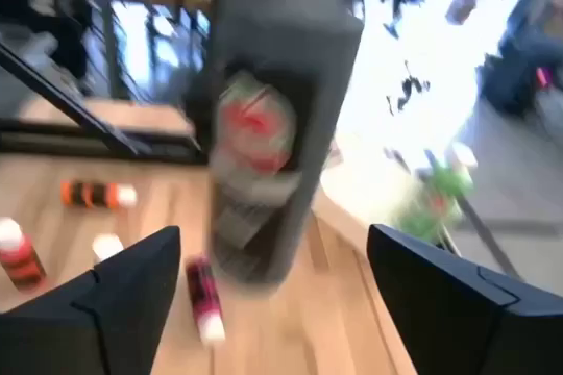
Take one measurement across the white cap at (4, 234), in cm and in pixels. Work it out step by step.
Actual size ≈ 3.4 cm
Edge pixels: (4, 218), (4, 251)
Size in pixels = 251 - 218 = 33 px
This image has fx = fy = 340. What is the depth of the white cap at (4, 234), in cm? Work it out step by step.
Distance from the camera = focal length · actual size / size in pixels = 340 · 3.4 / 33 = 35.0 cm
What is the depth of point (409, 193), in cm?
53.5
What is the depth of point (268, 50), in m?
0.098
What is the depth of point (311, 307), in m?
0.431
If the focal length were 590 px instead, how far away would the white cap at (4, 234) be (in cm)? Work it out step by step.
Distance from the camera = focal length · actual size / size in pixels = 590 · 3.4 / 33 = 60.8 cm
